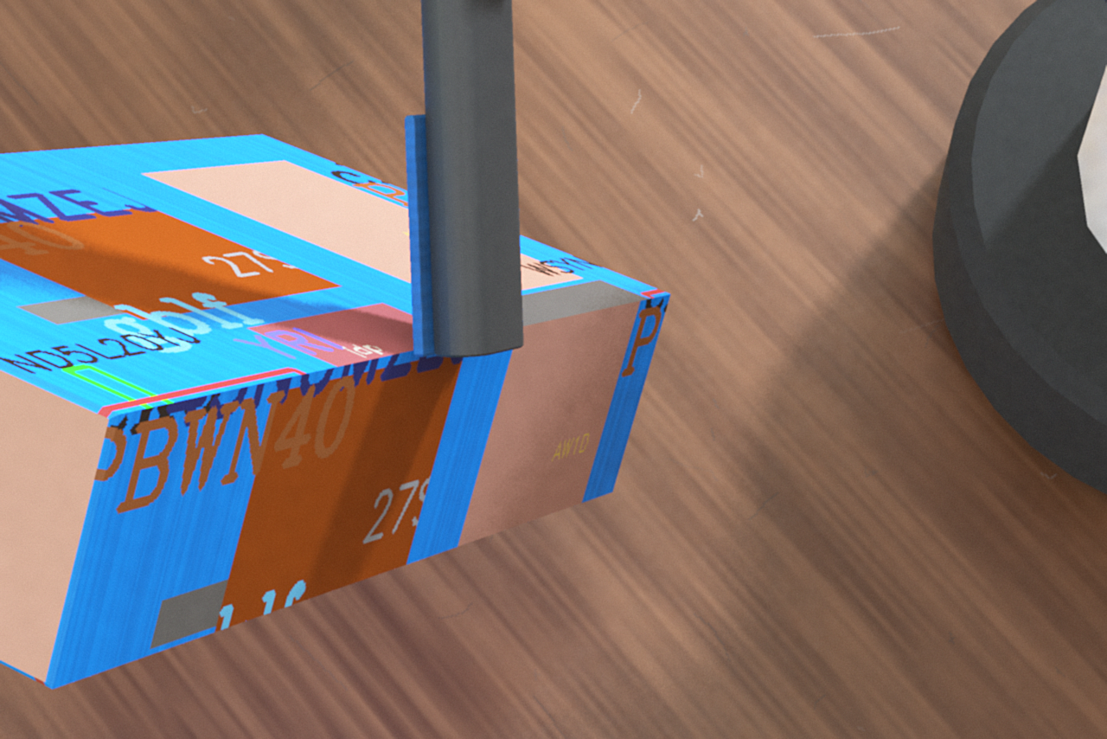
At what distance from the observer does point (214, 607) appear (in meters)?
0.386

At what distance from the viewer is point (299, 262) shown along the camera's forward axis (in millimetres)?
442

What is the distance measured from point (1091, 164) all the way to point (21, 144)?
21.9 centimetres

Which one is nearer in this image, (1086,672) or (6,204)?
(6,204)

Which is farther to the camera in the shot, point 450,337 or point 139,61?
point 139,61

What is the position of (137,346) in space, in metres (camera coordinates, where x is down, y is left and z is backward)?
(-0.003, 0.055, -0.376)

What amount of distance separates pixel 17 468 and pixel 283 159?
6.48 inches

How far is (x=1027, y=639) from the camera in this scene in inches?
21.25

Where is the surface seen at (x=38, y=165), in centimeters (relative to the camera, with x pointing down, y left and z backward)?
(-3.3, 8.3, -45.6)

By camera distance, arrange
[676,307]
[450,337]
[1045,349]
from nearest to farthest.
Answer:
[450,337], [1045,349], [676,307]

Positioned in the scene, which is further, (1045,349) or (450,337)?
(1045,349)

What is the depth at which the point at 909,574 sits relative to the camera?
1.790ft

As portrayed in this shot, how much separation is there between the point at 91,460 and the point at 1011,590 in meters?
0.246

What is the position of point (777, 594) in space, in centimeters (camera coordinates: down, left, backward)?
(4.3, -4.3, -54.4)

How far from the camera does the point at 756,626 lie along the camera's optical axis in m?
0.541

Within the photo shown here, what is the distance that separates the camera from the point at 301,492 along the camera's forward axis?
39.6cm

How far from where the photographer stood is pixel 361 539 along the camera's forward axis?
0.419m

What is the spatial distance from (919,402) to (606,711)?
90 millimetres

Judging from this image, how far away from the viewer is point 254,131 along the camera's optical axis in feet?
1.933

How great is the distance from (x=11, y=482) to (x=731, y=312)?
0.241 m

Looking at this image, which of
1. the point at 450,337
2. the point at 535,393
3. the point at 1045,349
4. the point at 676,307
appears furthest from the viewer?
the point at 676,307

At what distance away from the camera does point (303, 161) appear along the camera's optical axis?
0.513 meters

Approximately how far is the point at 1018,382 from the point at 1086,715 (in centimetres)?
6.4
